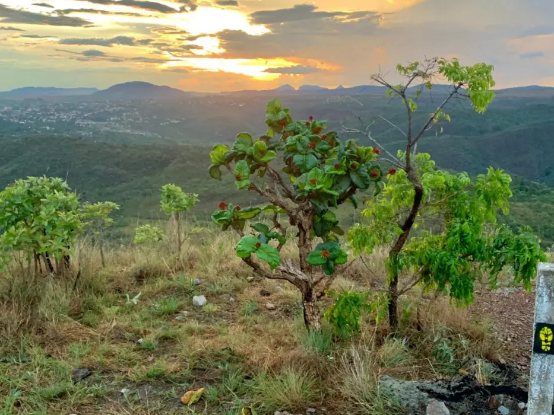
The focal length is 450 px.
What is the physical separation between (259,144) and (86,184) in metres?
48.2

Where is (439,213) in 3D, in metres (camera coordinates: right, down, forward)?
(1.31, 0.05, 3.64)

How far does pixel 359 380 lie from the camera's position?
292 cm

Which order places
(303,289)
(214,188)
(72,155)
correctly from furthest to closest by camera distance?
(72,155) → (214,188) → (303,289)

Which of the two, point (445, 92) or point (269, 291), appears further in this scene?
point (269, 291)

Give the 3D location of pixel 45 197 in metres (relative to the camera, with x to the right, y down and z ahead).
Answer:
(-2.36, -0.10, 4.66)

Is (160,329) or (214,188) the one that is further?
(214,188)

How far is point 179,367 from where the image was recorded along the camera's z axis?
3501mm

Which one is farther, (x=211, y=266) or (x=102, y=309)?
(x=211, y=266)

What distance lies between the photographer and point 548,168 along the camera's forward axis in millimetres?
73555

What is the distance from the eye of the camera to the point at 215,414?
2.95 meters

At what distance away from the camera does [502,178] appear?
3.10 metres

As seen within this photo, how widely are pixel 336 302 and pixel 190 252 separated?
3383 millimetres

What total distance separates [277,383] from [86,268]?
3070mm

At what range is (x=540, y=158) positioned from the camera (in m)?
75.6

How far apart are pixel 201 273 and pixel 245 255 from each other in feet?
9.00

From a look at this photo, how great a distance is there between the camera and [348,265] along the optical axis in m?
3.77

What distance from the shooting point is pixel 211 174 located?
3.56 metres

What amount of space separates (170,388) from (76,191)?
3003 millimetres

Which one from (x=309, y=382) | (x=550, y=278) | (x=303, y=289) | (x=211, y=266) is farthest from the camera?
(x=211, y=266)

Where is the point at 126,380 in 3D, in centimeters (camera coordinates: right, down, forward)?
(-114, 131, 339)

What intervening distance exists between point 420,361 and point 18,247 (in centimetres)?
375

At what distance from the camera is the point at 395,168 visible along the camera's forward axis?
11.7 ft
